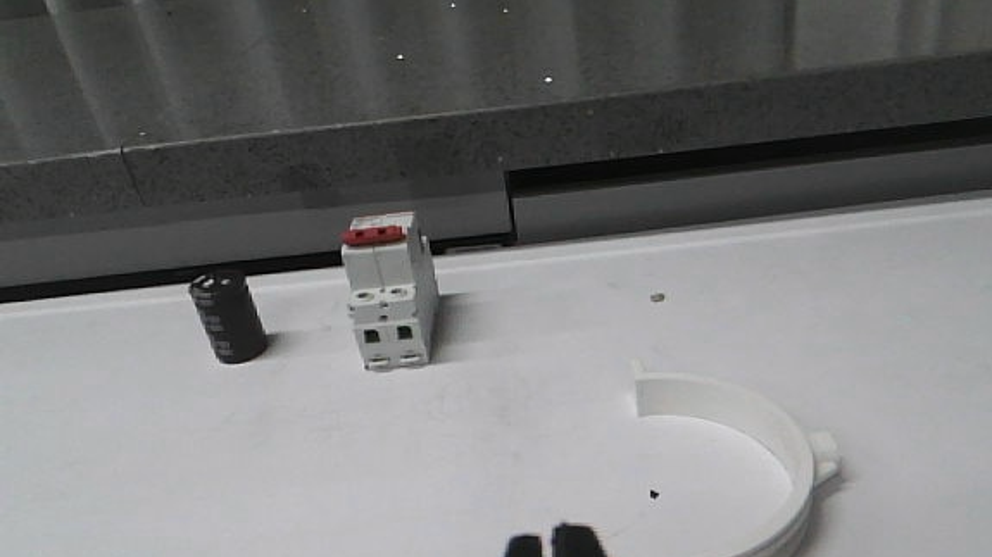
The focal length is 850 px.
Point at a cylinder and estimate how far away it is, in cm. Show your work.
Location: (219, 290)
Opposite edges: (212, 271), (245, 361)
Size in the image = √((245 - 212)² + (361 - 271)²) = 96 px
Actual size ≈ 5.4 cm
Depth = focal length × actual size / size in the image = 850 × 5.4 / 96 = 47.8 cm
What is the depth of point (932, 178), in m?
0.562
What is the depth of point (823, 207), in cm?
57.2
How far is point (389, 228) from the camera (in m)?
0.448
